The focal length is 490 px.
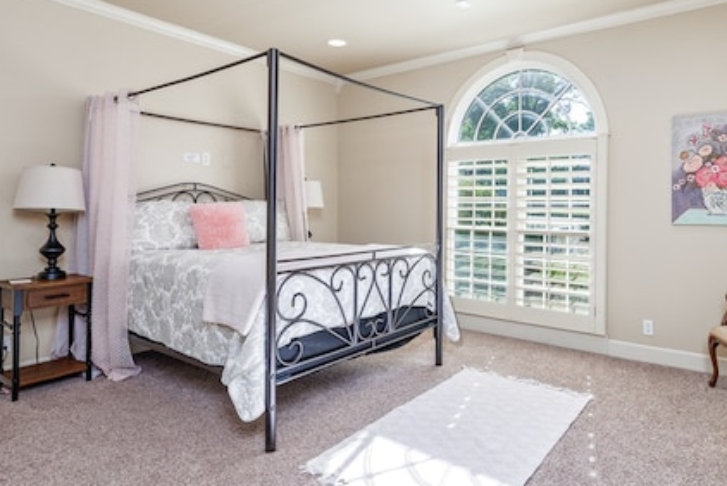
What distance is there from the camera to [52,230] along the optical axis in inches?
137

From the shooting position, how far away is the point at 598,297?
149 inches

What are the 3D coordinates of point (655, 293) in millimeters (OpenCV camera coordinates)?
(2208, 379, 3519)

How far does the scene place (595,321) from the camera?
150 inches

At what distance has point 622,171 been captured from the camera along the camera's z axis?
3.60 metres

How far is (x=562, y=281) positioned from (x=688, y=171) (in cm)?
129

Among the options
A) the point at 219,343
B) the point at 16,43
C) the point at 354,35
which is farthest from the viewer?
the point at 354,35

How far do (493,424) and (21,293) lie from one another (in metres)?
2.86

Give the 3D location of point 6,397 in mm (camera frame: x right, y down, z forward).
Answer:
(-2134, 912, 3307)

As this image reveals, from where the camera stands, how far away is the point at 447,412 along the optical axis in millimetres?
2832

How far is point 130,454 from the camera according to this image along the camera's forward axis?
2521mm

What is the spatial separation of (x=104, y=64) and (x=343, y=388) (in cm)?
297

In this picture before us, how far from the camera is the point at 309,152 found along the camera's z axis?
5380 millimetres

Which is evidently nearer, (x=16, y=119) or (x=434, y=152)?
(x=16, y=119)

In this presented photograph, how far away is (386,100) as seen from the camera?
202 inches

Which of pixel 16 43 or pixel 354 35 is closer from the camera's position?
pixel 16 43

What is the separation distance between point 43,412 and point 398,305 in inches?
82.6

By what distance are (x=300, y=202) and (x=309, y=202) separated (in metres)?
0.26

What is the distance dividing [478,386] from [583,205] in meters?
1.71

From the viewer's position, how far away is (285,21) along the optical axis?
13.0ft

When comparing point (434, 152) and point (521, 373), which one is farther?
point (434, 152)

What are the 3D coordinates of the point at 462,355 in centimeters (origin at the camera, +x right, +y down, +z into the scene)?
(80, 88, 388)

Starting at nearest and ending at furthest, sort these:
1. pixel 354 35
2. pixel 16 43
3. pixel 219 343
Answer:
pixel 219 343 → pixel 16 43 → pixel 354 35
